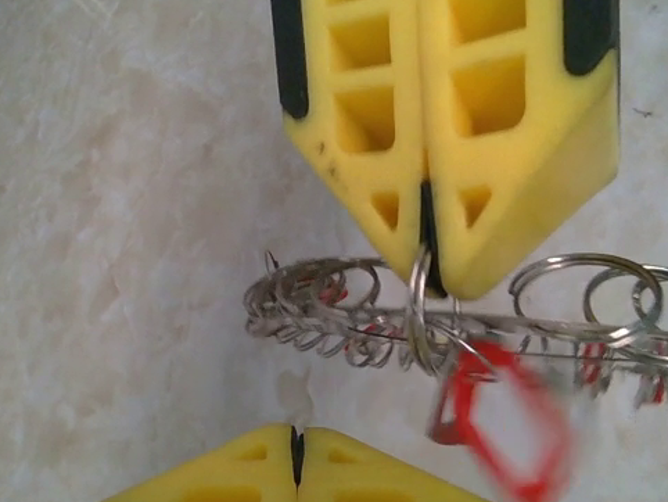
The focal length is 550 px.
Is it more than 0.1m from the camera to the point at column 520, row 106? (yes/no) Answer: no
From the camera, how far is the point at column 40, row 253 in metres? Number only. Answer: 0.493
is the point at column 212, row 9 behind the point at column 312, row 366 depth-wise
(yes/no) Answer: yes
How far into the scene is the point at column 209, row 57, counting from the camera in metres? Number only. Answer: 0.484
